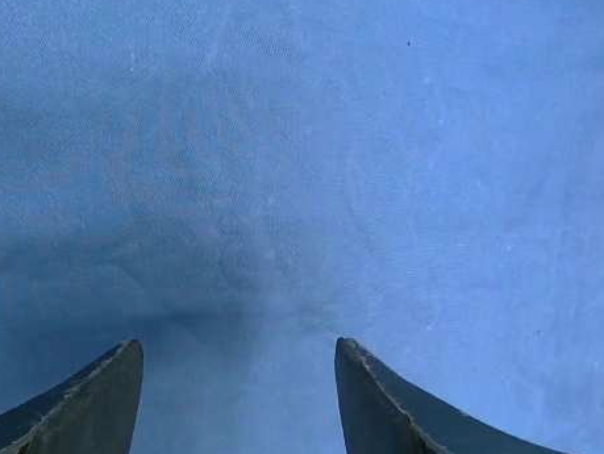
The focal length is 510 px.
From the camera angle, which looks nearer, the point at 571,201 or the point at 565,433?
the point at 571,201

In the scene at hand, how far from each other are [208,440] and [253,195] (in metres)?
0.089

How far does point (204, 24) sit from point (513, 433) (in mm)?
251

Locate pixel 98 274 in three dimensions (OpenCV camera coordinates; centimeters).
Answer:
(-6.0, 1.4, 14.6)

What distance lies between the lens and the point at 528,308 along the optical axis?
257 mm

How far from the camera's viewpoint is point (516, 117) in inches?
9.00

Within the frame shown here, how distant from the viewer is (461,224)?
22.3cm

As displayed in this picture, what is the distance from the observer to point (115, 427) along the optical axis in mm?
114

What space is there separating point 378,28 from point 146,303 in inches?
4.75

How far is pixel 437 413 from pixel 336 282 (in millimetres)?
103

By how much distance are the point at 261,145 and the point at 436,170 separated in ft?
0.260

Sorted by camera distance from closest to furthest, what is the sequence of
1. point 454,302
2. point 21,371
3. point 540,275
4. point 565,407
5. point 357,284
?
point 21,371 < point 357,284 < point 454,302 < point 540,275 < point 565,407

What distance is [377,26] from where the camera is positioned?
0.595 feet

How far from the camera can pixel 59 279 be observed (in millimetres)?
141

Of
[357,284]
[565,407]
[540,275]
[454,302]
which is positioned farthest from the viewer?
[565,407]

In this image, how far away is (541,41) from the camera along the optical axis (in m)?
0.228

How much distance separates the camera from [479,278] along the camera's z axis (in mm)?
235

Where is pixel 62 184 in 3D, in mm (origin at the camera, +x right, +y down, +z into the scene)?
(-66, -12, 137)

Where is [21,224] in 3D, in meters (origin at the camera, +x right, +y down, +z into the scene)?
(-0.076, -0.001, 0.134)

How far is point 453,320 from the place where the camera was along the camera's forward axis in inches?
9.10

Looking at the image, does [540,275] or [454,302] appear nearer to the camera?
[454,302]

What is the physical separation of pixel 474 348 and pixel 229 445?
125mm

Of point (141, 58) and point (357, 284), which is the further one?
point (357, 284)
